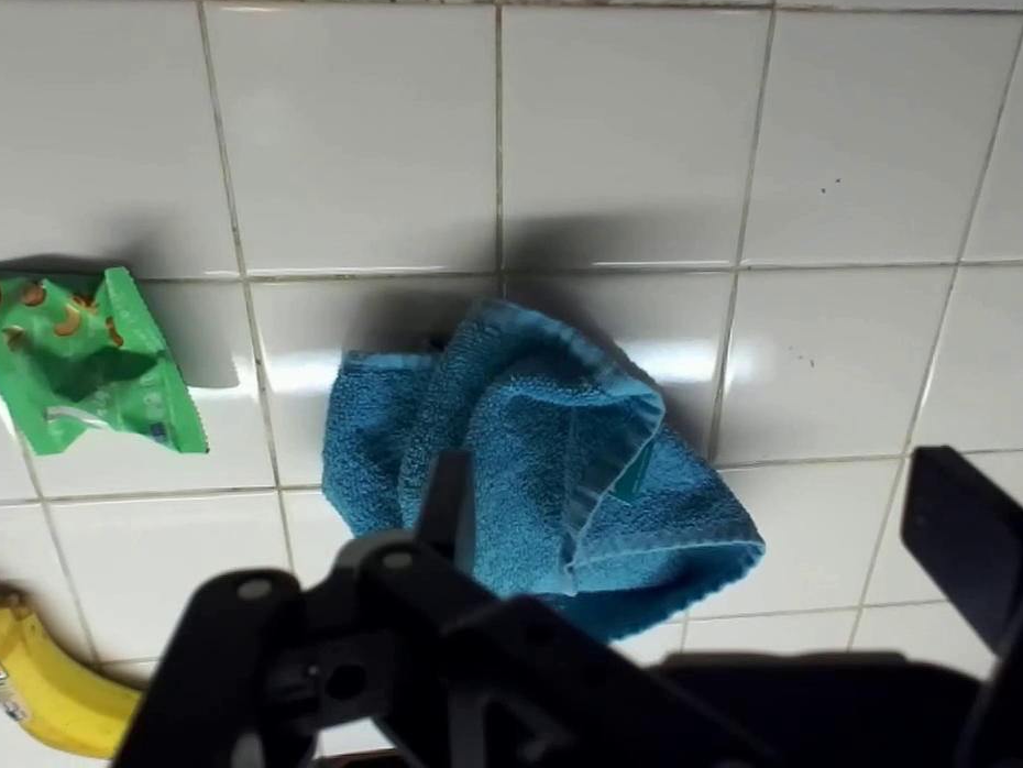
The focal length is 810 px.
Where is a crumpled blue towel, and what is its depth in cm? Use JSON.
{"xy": [536, 450], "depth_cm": 32.0}
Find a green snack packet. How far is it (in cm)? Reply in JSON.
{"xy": [80, 361], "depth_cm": 34.1}
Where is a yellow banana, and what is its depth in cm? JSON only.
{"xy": [40, 684], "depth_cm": 41.1}
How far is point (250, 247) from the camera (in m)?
0.346
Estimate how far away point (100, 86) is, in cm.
31.0
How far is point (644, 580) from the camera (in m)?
0.385
